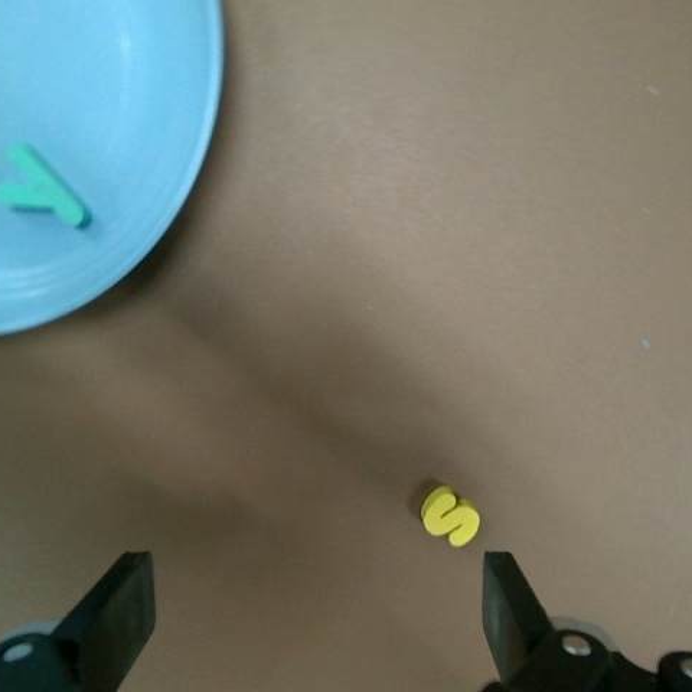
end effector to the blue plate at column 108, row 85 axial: 5.0 cm.
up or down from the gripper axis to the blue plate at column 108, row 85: Up.
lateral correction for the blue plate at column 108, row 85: Left.
